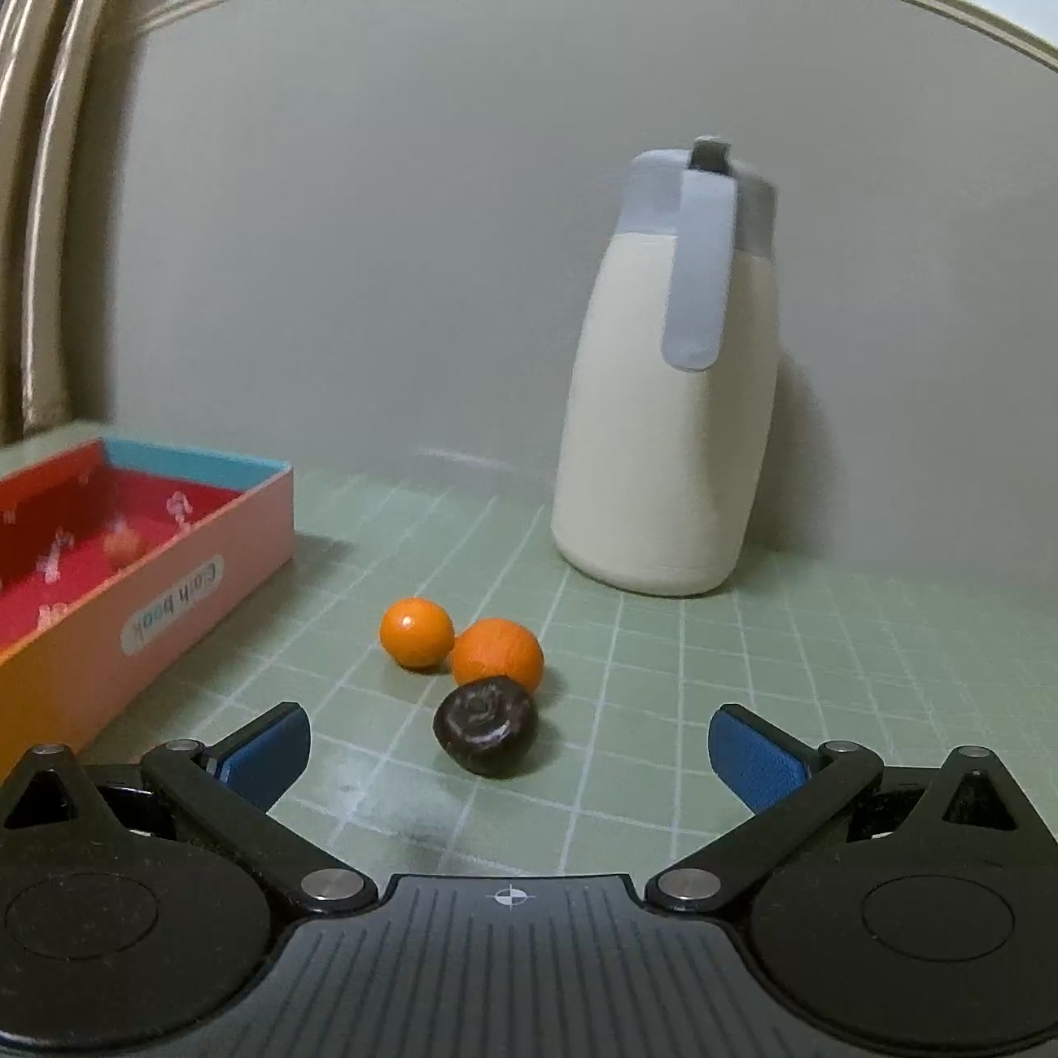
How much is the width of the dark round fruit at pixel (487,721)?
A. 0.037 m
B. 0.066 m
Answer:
A. 0.037 m
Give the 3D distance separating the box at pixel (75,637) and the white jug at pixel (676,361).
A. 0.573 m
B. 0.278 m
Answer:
B. 0.278 m
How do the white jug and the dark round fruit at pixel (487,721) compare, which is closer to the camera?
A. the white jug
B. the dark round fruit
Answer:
B. the dark round fruit
